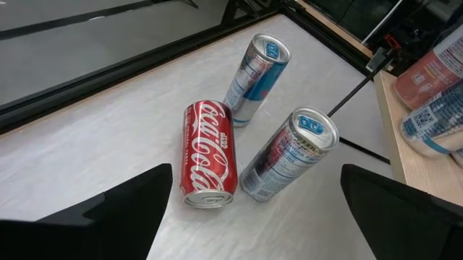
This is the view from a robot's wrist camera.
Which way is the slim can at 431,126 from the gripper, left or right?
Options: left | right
right
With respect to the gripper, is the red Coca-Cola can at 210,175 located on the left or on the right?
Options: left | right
left
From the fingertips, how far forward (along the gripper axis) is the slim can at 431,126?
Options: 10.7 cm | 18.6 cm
10.7 cm
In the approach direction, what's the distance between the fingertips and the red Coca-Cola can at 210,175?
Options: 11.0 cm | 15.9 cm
11.0 cm
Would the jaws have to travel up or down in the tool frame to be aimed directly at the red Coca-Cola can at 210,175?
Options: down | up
down
